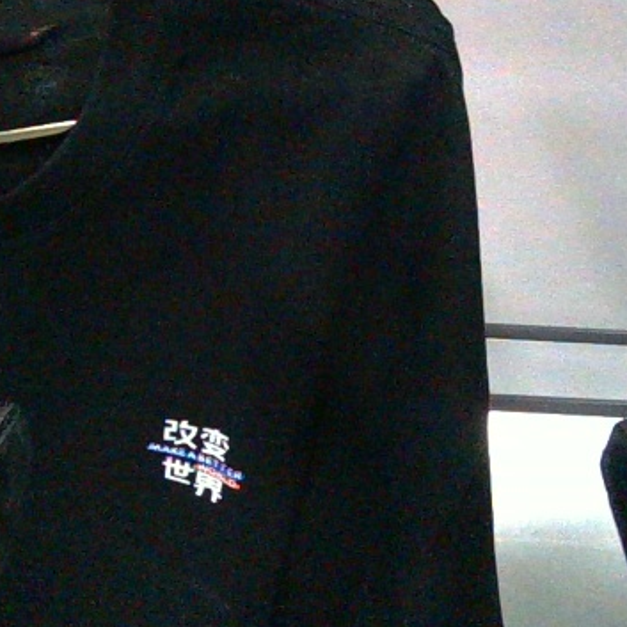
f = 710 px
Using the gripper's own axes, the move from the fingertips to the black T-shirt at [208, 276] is 0.024 metres to the left, 0.064 metres down and 0.169 metres forward.
